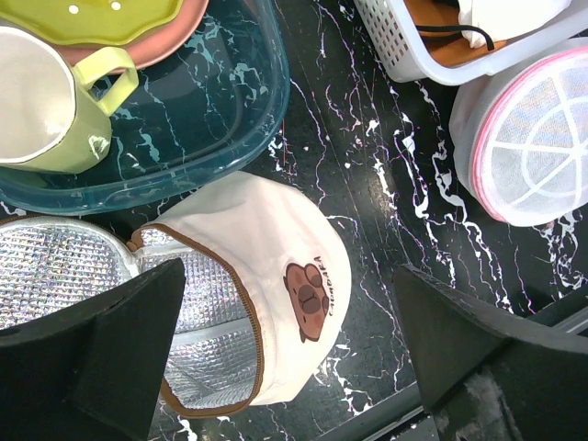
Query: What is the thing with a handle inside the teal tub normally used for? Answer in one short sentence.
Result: It is normally used for drinking hot drinks such as tea or coffee.
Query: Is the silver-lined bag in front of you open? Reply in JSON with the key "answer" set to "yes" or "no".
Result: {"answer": "yes"}
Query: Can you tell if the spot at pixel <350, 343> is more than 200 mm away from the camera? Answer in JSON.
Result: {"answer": true}
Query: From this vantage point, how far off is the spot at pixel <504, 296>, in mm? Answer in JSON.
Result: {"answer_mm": 434}
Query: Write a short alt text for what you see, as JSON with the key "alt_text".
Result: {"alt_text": "A robot gripper above a dark marbled surface with an open insulated bag, a tub of dishes, a mesh laundry bag and a white basket."}
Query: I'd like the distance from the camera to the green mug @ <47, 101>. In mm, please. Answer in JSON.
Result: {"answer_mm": 238}
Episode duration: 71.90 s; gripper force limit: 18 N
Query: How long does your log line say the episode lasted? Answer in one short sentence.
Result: The episode lasted 71.90 s.
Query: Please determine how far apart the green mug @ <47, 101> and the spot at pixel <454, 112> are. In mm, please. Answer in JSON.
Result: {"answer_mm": 380}
